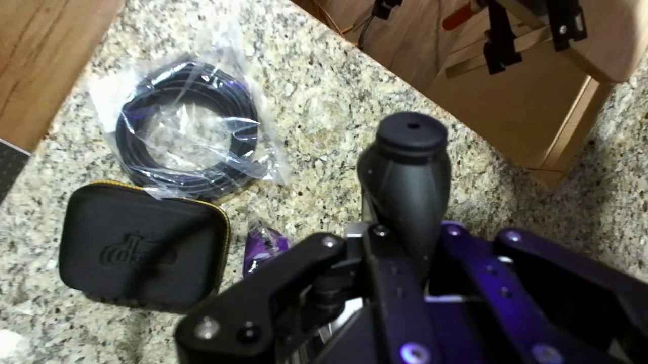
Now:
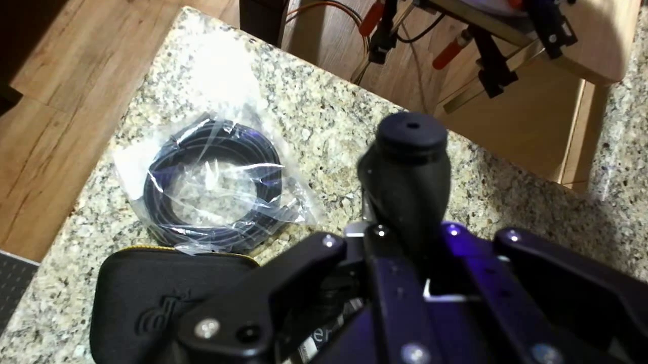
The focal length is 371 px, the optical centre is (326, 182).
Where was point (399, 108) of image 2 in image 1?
[390, 75]
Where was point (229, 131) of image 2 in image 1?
[207, 80]
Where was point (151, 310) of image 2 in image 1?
[115, 244]
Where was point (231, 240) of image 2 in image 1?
[199, 187]
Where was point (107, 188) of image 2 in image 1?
[81, 116]
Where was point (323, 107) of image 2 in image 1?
[311, 63]
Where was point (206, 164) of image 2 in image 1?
[183, 106]
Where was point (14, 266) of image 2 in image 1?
[5, 152]
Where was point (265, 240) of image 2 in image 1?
[234, 190]
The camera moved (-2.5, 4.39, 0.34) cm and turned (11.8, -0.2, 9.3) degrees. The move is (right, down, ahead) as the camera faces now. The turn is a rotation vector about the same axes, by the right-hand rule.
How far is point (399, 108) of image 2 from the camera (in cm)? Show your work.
Match in image 1: (390, 75)
Lens distortion: small
Corrected for the turn = (390, 75) rotated by (-11.8, 0.2, -9.3) degrees = (377, 145)
Parallax in y = 145 − 108 = 37 px
Pixels from centre = 145 − 182 = -37 px
Depth = (focal length × move down − pixels from centre × move ahead) ÷ parallax = (371 × 4.39 − (-37) × 0.34) ÷ 37 = (1628.69 − (-12.58)) ÷ 37 = 1641.27 ÷ 37 = 44.4 cm
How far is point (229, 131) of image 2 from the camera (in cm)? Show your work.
Match in image 1: (207, 80)
Lens distortion: small
Corrected for the turn = (207, 80) rotated by (-11.8, 0.2, -9.3) degrees = (203, 178)
Parallax in y = 178 − 131 = 47 px
Pixels from centre = 178 − 182 = -4 px
Depth = (focal length × move down − pixels from centre × move ahead) ÷ parallax = (371 × 4.39 − (-4) × 0.34) ÷ 47 = (1628.69 − (-1.36)) ÷ 47 = 1630.05 ÷ 47 = 34.7 cm
